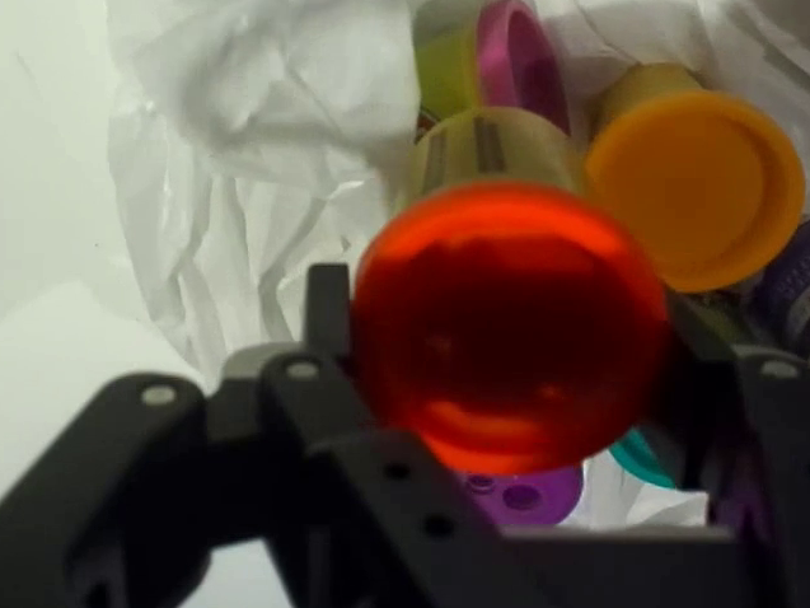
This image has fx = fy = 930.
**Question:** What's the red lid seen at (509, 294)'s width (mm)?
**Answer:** approx. 48 millimetres

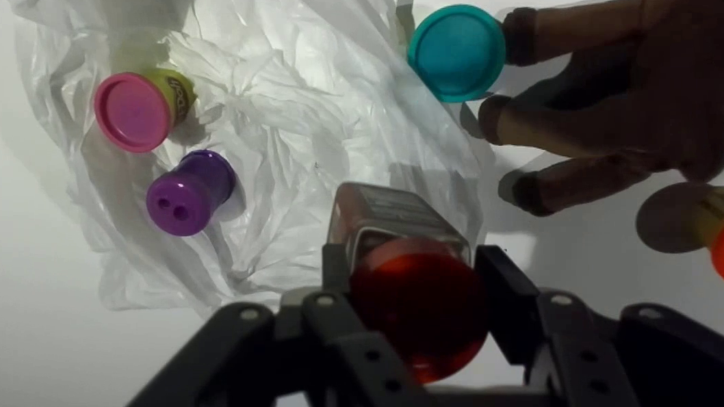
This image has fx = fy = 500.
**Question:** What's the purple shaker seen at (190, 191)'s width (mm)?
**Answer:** approx. 39 millimetres

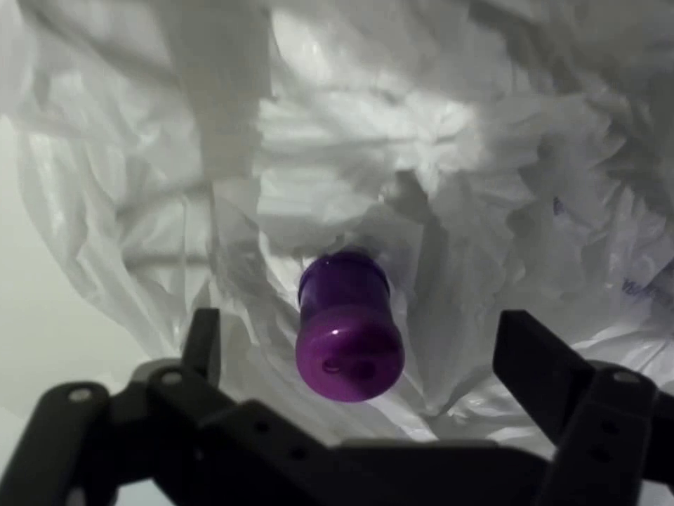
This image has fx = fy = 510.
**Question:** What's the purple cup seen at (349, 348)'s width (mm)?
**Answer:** approx. 40 millimetres

